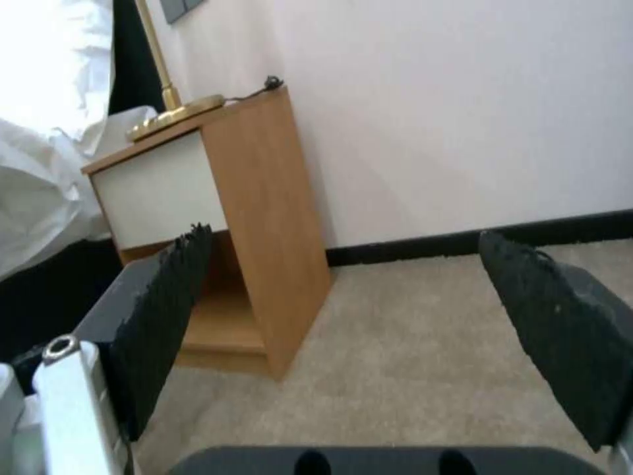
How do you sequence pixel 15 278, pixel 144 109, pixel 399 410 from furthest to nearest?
pixel 144 109 > pixel 15 278 > pixel 399 410

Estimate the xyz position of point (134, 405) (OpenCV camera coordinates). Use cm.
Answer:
(-4.6, 3.1, 8.0)

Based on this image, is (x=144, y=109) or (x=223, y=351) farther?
(x=144, y=109)

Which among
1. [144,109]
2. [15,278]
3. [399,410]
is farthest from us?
[144,109]

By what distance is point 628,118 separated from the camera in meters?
0.608

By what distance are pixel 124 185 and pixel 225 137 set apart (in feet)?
0.859

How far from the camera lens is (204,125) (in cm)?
56.5

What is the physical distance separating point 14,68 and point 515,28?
1174mm

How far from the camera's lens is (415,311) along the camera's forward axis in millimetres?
725

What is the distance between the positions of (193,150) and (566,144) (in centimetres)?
74.7

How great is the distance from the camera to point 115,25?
0.988m

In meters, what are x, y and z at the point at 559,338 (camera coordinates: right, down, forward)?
(0.063, 0.019, 0.082)

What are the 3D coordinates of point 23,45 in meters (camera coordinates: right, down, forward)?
(-0.747, -0.369, 0.807)

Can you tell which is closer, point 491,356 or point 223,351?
point 491,356

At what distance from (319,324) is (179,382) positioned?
374 millimetres

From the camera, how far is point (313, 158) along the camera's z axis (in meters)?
0.928

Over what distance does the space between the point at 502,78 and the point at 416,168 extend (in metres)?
0.233

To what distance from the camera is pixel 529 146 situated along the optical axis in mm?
691

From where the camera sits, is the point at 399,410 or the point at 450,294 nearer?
the point at 399,410

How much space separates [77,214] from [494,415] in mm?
874

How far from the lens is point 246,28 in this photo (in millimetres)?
888

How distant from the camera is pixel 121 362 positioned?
0.077m

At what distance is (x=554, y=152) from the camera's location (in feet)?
2.212
